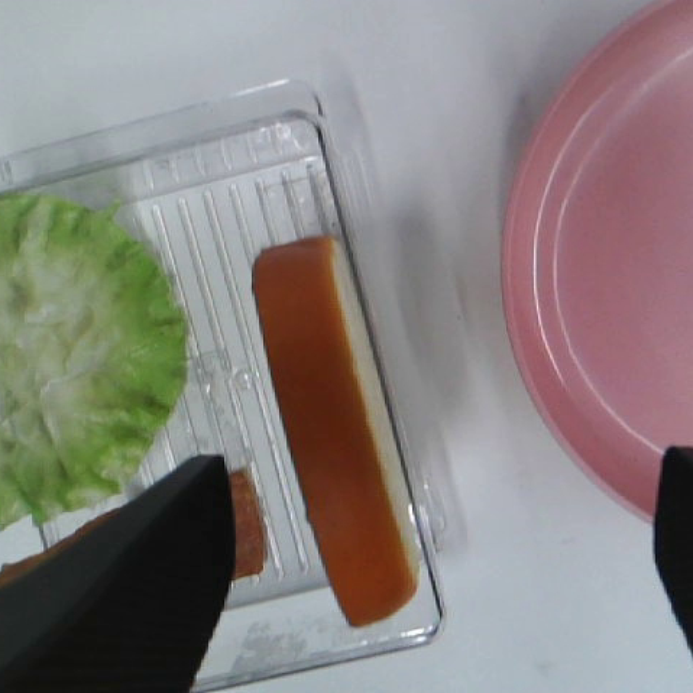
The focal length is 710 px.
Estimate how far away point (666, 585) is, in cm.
11.8
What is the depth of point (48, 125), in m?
0.294
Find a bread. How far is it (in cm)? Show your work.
Location: (336, 434)
Opposite edges: (290, 243), (387, 618)
Apparent size = √((387 − 290)² + (618 − 243)²) = 387 px
True size ≈ 9.5 cm
Depth = focal length × true size / apparent size = 710 × 9.5 / 387 = 17.4 cm
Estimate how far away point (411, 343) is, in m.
0.295
